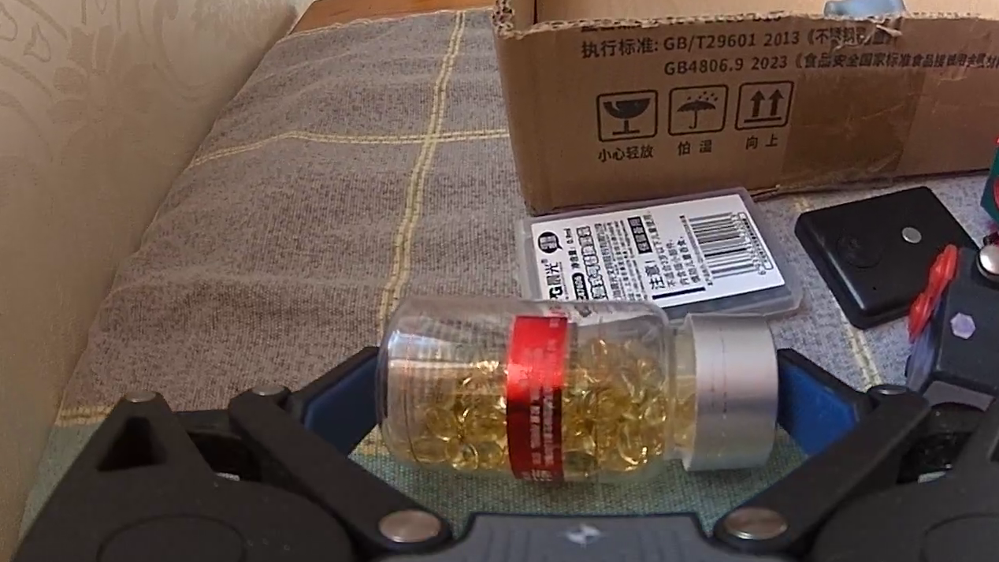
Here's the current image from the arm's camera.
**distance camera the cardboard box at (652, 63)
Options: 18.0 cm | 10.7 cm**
18.0 cm

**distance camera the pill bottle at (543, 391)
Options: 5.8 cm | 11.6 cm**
11.6 cm

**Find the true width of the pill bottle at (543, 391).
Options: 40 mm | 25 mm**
40 mm

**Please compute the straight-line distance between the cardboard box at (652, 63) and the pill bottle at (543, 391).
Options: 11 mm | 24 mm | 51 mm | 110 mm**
110 mm

